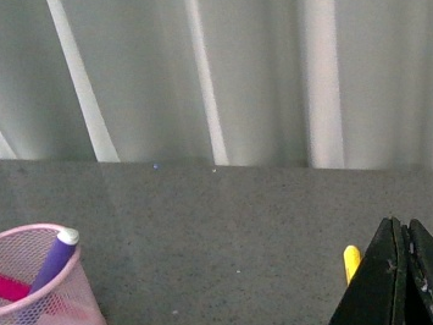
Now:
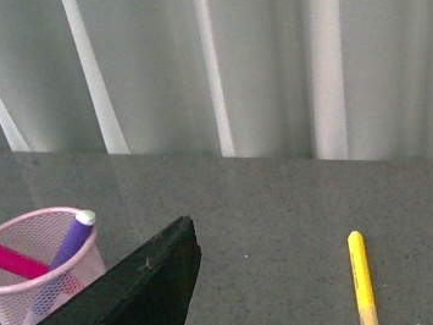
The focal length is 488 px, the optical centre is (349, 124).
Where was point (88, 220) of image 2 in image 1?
[70, 239]
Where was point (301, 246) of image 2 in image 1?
[296, 260]
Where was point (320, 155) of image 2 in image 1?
[315, 164]
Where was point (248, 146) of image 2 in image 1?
[241, 154]
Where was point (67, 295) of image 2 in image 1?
[51, 317]
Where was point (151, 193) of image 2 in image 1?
[141, 204]
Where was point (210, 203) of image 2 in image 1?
[202, 214]
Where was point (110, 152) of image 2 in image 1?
[99, 160]
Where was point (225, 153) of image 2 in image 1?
[217, 161]
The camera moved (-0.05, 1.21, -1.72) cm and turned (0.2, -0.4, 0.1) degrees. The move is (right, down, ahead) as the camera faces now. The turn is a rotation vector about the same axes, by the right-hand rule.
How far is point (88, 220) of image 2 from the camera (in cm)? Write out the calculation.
In image 1: (70, 239)
Lens distortion: small
With the camera's turn undone = (70, 239) rotated by (-0.2, 0.4, -0.1) degrees = (74, 241)
Parallax in y = 241 - 220 = 21 px
Pixels from centre = 241 - 124 = 117 px
Depth = (focal length * move down - pixels from centre * move ahead) / parallax = (488 * 1.21 - 117 * (-1.72)) / 21 = (590.48 - (-201.24)) / 21 = 791.72 / 21 = 37.7 cm
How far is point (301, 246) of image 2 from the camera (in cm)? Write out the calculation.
In image 1: (296, 260)
Lens distortion: small
With the camera's turn undone = (296, 260) rotated by (-0.2, 0.4, -0.1) degrees = (300, 262)
Parallax in y = 262 - 246 = 16 px
Pixels from centre = 262 - 124 = 138 px
Depth = (focal length * move down - pixels from centre * move ahead) / parallax = (488 * 1.21 - 138 * (-1.72)) / 16 = (590.48 - (-237.36)) / 16 = 827.84 / 16 = 51.7 cm
